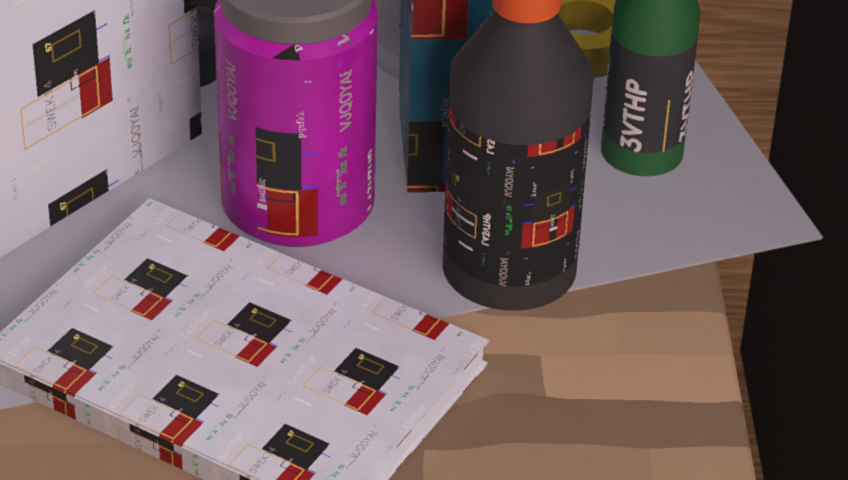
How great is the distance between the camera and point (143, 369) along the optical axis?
1057 mm

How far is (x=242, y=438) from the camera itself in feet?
3.366

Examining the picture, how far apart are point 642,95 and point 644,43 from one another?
3.1 centimetres

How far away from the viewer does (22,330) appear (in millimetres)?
1075

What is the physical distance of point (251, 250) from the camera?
1122 mm

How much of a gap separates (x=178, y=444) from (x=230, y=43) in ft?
0.611

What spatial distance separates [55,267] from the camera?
44.55 inches

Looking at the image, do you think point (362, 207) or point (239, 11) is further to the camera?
point (362, 207)

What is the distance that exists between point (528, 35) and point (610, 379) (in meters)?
0.164

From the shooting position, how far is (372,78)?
110.7 centimetres

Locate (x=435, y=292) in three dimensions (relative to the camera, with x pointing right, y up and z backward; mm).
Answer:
(5, -25, -1125)

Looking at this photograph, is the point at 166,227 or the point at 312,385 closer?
the point at 312,385

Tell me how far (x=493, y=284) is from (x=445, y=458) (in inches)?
4.00

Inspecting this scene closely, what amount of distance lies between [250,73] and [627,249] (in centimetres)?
20.7

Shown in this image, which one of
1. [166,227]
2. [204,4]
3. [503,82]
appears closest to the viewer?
[503,82]

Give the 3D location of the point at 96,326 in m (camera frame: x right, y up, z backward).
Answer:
(-0.148, -0.039, -1.078)

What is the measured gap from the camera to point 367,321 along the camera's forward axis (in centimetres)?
108.6

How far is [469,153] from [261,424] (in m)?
0.154

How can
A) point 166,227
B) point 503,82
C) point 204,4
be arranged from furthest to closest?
point 204,4 → point 166,227 → point 503,82

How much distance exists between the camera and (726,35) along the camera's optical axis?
2.893 metres

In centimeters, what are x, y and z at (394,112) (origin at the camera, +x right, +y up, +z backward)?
(-1.5, 6.6, -123.2)

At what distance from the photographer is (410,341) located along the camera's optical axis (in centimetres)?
107.6
